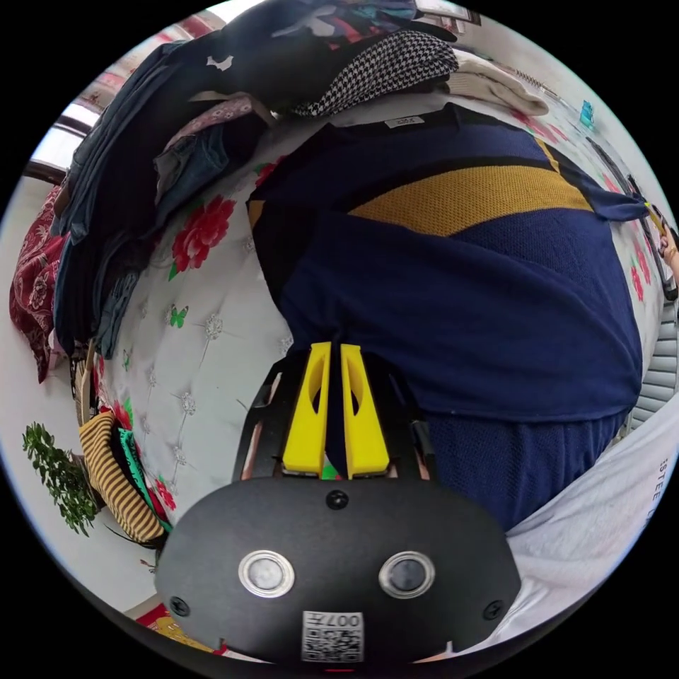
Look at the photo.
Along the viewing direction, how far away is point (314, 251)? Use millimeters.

191

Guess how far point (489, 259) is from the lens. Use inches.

5.5

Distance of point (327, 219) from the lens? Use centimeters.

18.7

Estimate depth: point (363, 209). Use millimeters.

188

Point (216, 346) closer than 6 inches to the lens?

no

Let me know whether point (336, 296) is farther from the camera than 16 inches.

no

